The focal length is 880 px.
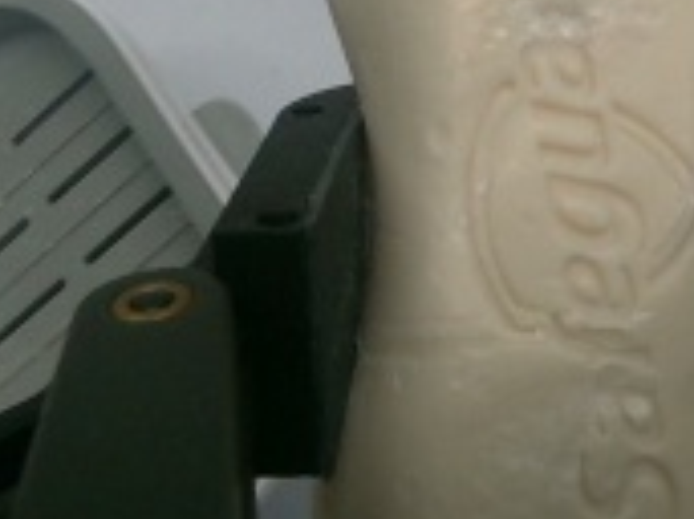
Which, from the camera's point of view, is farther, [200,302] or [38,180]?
[38,180]

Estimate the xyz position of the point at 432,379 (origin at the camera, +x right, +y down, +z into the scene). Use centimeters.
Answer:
(0.8, 1.1, 8.1)

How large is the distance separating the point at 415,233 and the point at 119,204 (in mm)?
124

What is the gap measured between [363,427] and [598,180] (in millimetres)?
32

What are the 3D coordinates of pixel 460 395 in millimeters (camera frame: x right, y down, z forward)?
(10, 12, 80)

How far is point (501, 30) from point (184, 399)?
4.1cm

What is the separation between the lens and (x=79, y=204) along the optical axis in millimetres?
198

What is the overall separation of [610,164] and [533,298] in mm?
14

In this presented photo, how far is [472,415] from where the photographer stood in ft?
0.26

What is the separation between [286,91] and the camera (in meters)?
0.23

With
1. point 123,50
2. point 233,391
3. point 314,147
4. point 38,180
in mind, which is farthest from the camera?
point 38,180

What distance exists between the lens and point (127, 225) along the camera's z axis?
0.634ft

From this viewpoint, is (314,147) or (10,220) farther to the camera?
(10,220)

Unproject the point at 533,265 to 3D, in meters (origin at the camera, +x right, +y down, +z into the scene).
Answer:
(0.017, 0.001, 0.078)

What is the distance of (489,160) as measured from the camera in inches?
3.11

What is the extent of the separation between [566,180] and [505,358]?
1.7cm

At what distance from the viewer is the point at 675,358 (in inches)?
3.06

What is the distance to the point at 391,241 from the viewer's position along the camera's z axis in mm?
86

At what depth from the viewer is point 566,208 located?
0.08 m

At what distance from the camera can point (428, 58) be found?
3.15 inches

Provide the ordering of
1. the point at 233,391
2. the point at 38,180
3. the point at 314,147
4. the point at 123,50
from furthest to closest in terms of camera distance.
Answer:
the point at 38,180 → the point at 123,50 → the point at 314,147 → the point at 233,391

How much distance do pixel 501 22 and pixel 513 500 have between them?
4.3 centimetres

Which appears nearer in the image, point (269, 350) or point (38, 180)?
point (269, 350)
